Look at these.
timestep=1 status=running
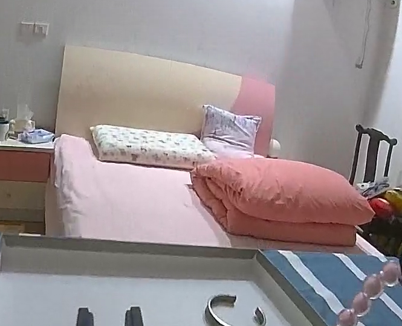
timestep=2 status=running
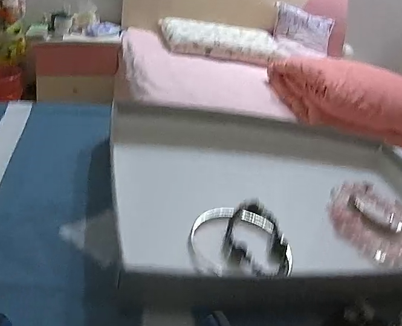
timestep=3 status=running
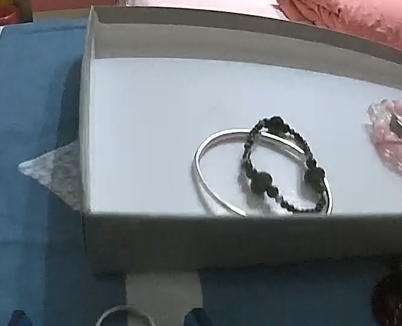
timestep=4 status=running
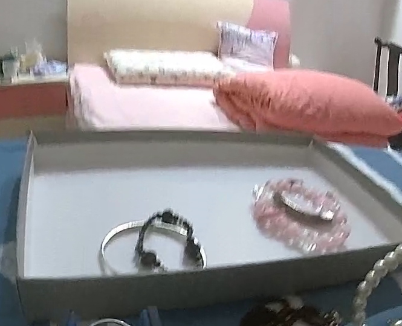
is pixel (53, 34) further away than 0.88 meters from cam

Yep

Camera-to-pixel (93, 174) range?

0.33 meters

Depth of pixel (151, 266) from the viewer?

0.23 meters

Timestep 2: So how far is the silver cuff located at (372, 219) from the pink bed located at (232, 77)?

1.39 meters

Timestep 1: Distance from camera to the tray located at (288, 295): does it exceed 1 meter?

Nope

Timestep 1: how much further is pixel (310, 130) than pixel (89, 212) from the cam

1.67 meters

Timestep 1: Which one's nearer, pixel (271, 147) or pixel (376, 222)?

Pixel (376, 222)

